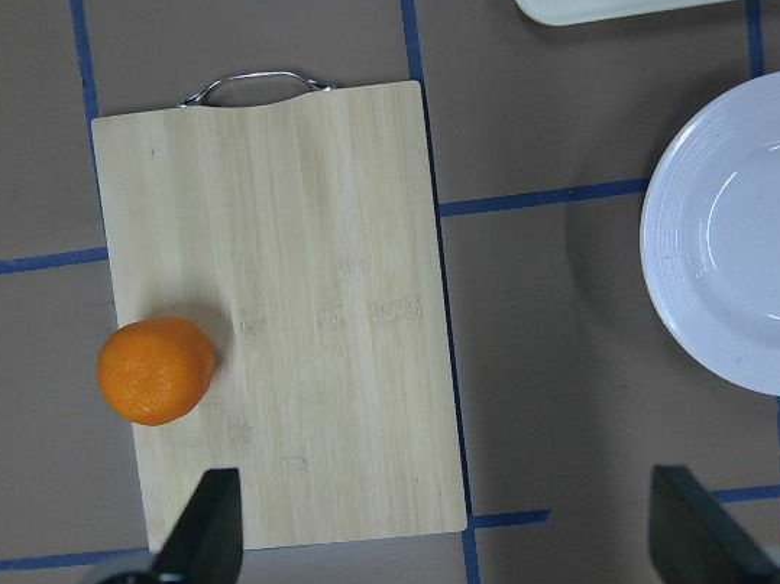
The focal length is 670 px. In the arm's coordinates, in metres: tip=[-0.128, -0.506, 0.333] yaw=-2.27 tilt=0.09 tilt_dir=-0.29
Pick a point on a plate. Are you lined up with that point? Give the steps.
Plate: pixel (745, 201)
Going straight down, the gripper lands at: (424, 307)
Error right in the image ≈ 0.231 m
Error up in the image ≈ 0.074 m
Image right, in the arm's axes = (cos(yaw), sin(yaw)) = (cos(-2.27), sin(-2.27)) = (-0.644, -0.765)
Image up, in the arm's axes = (-sin(yaw), cos(yaw)) = (0.765, -0.644)
Move = error right × image right + error up × image up = 0.231 × (-0.644, -0.765) + 0.074 × (0.765, -0.644) = (-0.092, -0.224) m
Goal = tip + move = (-0.128, -0.506) + (-0.092, -0.224) = (-0.220, -0.730) m
Length of the move = √((-0.092)² + (-0.224)²) = 0.242 m
Lined up (within 0.02 m)? 0.242 ≥ 0.02, so no
